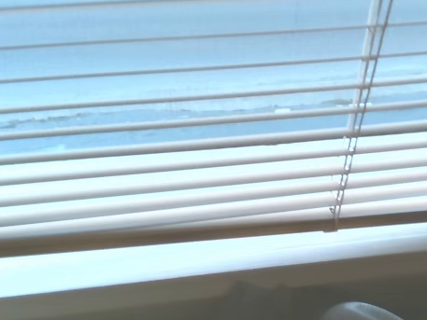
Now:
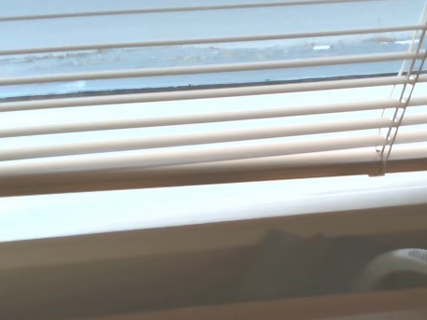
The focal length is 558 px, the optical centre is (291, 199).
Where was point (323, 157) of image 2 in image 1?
[282, 216]
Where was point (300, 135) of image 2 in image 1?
[260, 199]
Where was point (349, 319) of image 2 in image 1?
out of view
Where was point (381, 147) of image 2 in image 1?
[333, 207]
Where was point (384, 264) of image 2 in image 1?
[336, 315]
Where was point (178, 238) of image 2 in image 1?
[151, 290]
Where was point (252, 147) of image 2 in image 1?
[217, 211]
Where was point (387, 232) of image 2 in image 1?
[344, 281]
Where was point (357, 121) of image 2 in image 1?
[310, 187]
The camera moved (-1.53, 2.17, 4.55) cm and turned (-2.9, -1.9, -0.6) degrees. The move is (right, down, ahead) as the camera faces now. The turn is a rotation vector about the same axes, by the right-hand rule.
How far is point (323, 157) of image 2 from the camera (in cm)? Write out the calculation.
Match in image 1: (282, 216)
Lens distortion: small
Without the rotation = (282, 216) rotated by (2.9, 1.9, 0.6) degrees = (300, 188)
Shift in y = 188 - 157 = 31 px
Pixels from centre = 188 - 199 = -11 px
Depth = (focal length × move down - pixels from centre × move ahead) / shift = (558 × 2.17 - (-11) × 4.55) / 31 = (1210.86 - (-50.05)) / 31 = 1260.91 / 31 = 40.7 cm
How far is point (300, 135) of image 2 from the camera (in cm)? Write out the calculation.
Match in image 1: (260, 199)
Lens distortion: small
Without the rotation = (260, 199) rotated by (2.9, 1.9, 0.6) degrees = (279, 171)
Shift in y = 171 - 135 = 36 px
Pixels from centre = 171 - 199 = -28 px
Depth = (focal length × move down - pixels from centre × move ahead) / shift = (558 × 2.17 - (-28) × 4.55) / 36 = (1210.86 - (-127.4)) / 36 = 1338.26 / 36 = 37.2 cm
